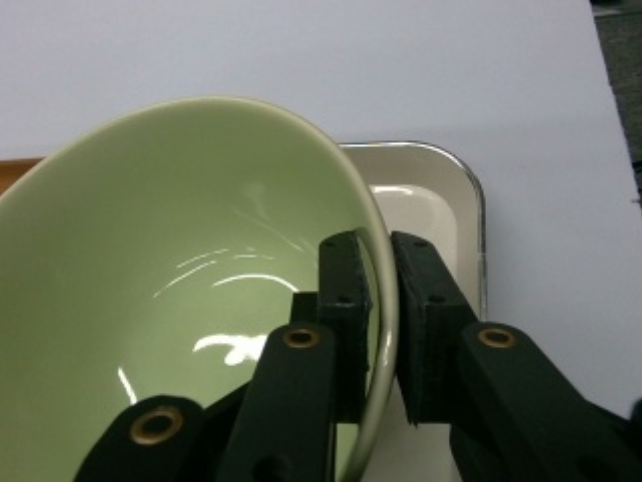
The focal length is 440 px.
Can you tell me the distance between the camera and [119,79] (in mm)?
270

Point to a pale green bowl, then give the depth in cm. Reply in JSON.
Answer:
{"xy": [159, 302], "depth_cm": 16.7}

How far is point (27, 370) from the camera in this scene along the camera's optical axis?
130 millimetres

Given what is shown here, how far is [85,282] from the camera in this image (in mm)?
153

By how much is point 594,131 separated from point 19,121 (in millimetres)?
317

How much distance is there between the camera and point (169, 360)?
0.157 meters

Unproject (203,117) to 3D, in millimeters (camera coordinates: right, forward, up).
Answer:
(-34, 127, 36)

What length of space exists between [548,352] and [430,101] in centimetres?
11.8

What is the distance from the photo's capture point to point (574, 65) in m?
0.184

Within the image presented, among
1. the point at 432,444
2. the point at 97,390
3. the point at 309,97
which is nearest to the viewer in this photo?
the point at 432,444

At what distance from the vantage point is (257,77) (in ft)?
0.773

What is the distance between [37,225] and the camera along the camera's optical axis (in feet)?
0.445

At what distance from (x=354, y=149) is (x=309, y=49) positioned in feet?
0.316

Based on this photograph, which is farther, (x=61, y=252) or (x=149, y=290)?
(x=149, y=290)

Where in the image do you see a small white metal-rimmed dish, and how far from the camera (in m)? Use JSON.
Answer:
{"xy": [432, 197], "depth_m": 0.168}

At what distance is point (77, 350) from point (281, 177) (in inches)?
3.68

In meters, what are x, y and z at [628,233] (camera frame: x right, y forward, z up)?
(0.104, 0.143, 0.002)

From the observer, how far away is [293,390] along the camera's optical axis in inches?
2.25

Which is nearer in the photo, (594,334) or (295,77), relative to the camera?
(594,334)
